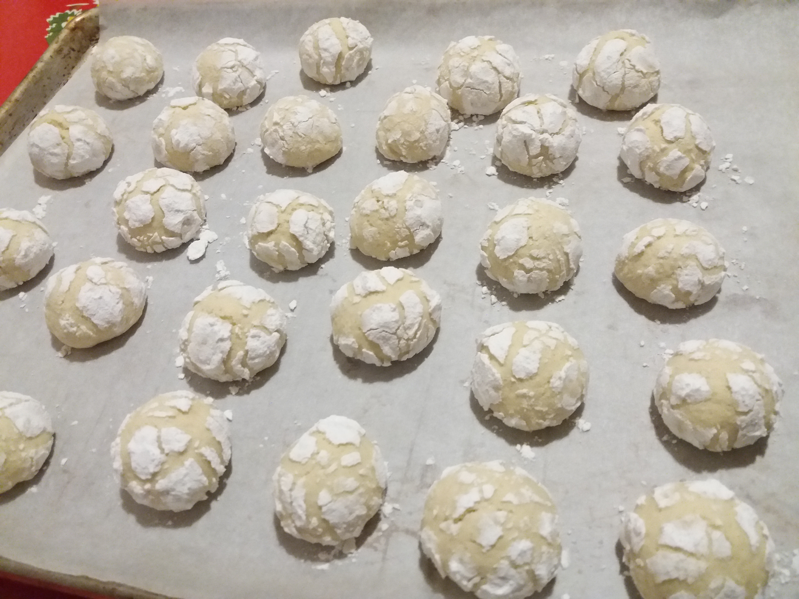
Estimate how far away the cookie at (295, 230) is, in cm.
30.7
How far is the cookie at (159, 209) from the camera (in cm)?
32.4
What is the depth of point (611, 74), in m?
0.334
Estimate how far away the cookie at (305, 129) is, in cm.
35.0
